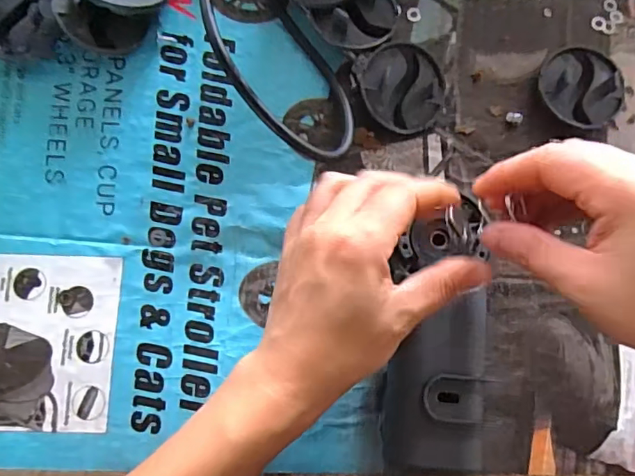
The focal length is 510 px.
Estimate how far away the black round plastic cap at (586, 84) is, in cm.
34.1
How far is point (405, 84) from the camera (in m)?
0.322
